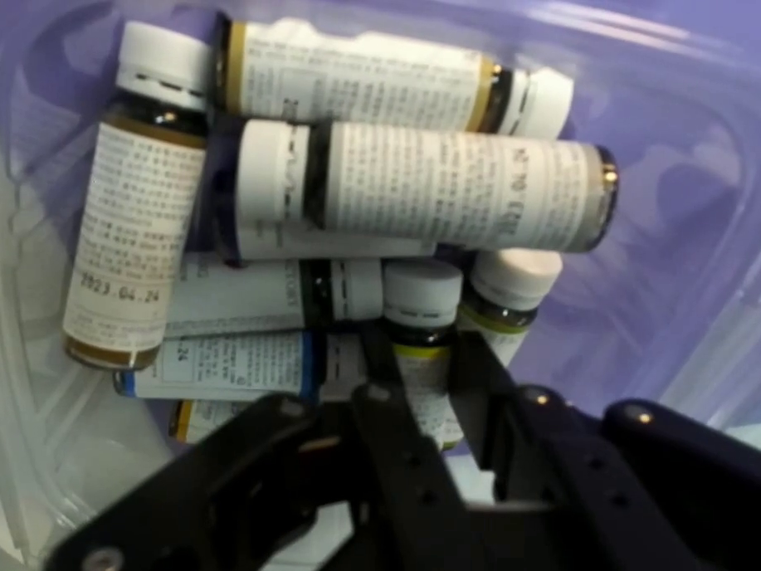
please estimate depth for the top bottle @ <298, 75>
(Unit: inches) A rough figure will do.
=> About 5 in.
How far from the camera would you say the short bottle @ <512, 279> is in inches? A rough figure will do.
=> About 6 in.
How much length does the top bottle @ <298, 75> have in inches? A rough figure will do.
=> About 3 in.
